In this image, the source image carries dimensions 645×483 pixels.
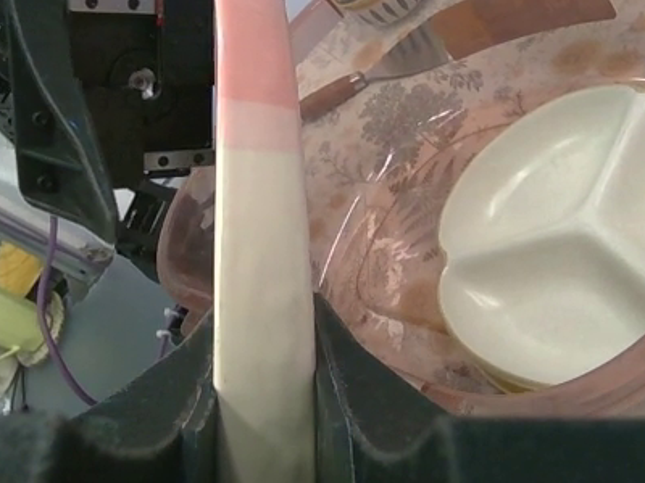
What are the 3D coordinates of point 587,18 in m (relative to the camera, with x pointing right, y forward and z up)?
(0.193, 0.467, 0.163)

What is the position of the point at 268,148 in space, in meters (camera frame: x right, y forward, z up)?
(-0.009, 0.101, 0.015)

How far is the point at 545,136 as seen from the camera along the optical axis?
1.425 feet

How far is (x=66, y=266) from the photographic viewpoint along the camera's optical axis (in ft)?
3.149

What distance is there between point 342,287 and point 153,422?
19.70 inches

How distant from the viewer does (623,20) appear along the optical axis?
450 millimetres

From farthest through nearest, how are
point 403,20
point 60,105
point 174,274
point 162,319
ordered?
point 162,319 → point 403,20 → point 174,274 → point 60,105

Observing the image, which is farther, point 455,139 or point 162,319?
point 162,319

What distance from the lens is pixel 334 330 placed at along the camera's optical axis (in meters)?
0.113

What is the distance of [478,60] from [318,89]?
0.475 feet

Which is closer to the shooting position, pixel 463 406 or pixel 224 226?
pixel 224 226

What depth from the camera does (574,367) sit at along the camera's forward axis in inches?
13.69

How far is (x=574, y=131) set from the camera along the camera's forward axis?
42.1cm

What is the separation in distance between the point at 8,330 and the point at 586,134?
2.681ft

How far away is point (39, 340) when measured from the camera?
0.923 meters

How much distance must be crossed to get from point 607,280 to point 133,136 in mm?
263

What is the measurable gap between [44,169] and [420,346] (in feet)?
1.006

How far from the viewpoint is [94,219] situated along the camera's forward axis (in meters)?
0.244

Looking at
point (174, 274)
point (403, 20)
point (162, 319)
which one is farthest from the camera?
point (162, 319)

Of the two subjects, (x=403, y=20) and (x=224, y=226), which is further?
(x=403, y=20)

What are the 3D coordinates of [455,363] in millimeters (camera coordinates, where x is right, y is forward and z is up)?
(92, 453, -85)

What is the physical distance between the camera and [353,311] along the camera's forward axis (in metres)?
0.548

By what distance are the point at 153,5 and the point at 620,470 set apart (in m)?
0.311
